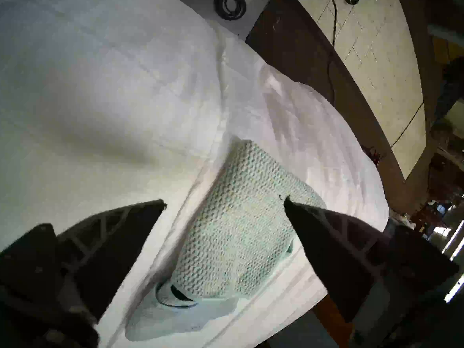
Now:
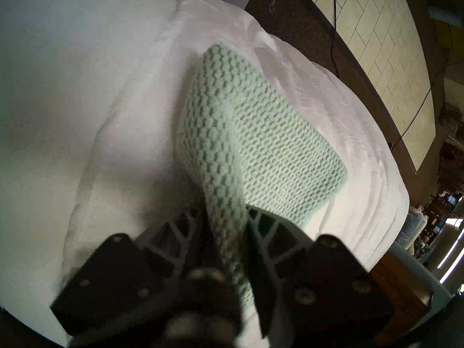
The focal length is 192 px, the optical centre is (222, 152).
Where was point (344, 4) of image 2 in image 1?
[344, 23]
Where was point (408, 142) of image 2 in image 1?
[398, 153]
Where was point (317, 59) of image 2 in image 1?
[314, 75]
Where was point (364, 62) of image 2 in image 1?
[358, 78]
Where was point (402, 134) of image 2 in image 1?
[392, 145]
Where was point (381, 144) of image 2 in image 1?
[361, 167]
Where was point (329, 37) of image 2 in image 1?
[327, 54]
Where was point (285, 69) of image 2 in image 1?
[288, 118]
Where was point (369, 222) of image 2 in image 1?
hidden
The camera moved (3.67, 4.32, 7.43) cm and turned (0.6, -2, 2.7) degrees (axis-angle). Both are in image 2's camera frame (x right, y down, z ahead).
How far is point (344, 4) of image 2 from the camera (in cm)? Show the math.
In image 1: (344, 23)
Lens distortion: too large to triangulate
Depth by eye ≈ 90.5 cm
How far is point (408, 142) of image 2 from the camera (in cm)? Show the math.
In image 1: (398, 153)
Lens distortion: too large to triangulate
Depth by eye ≈ 220.6 cm
